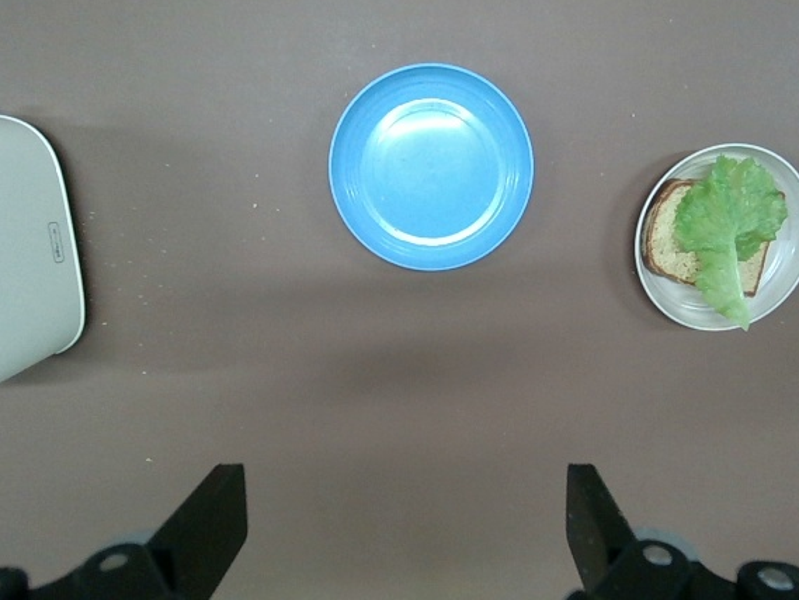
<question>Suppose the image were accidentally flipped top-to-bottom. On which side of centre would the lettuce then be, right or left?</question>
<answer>right</answer>
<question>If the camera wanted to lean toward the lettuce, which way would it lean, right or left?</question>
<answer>right</answer>
